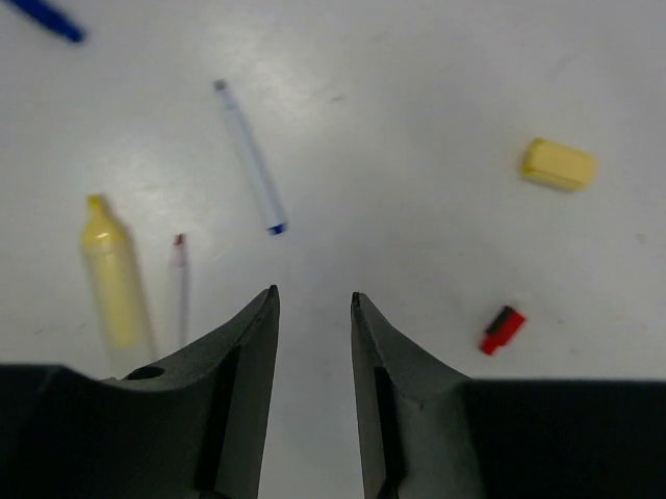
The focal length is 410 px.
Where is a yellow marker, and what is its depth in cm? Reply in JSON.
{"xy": [105, 238], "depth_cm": 22.9}
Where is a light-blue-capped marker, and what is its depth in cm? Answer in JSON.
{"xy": [236, 127], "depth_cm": 22.9}
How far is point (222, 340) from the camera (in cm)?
9.4
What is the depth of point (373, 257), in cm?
25.4
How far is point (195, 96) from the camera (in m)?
0.223
